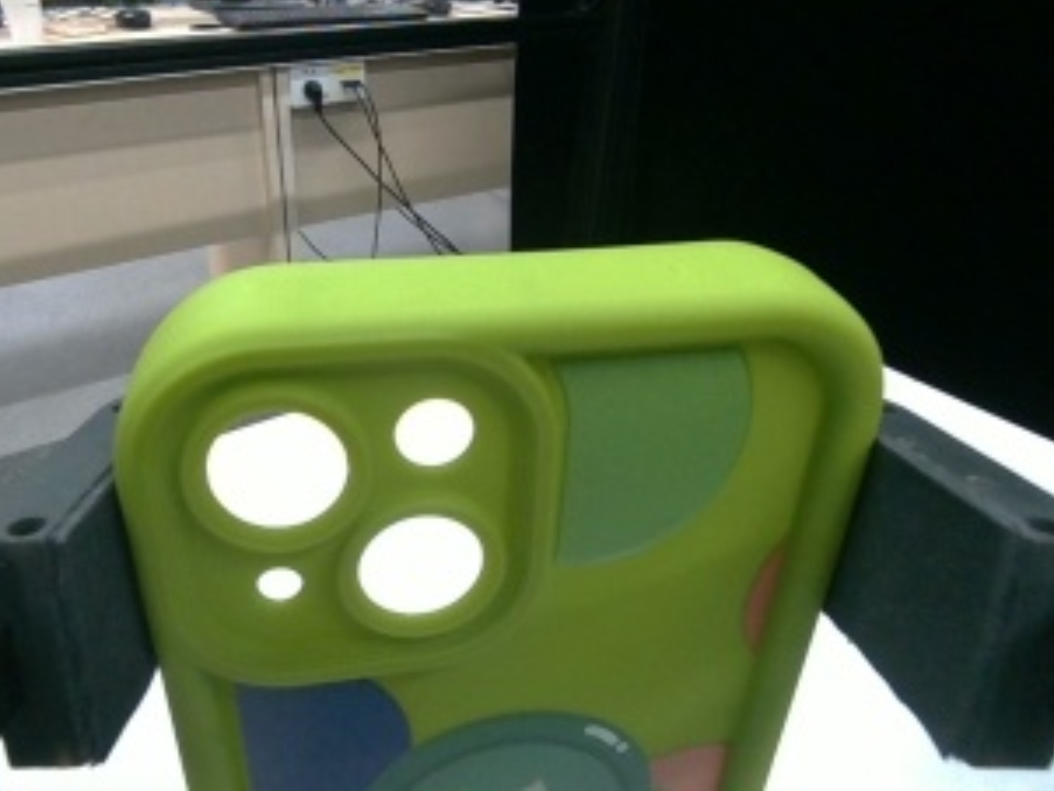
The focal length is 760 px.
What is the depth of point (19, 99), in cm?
133.2
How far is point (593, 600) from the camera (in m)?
0.084
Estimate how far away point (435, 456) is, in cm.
7.6
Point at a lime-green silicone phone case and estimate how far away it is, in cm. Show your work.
Location: (505, 603)
Edges: (127, 516), (845, 516)
Span in the image = 845 - 127 = 718 px
Real span ≈ 7.6 cm
Distance = focal length * real span / span in the image = 760 * 7.6 / 718 = 8.0 cm
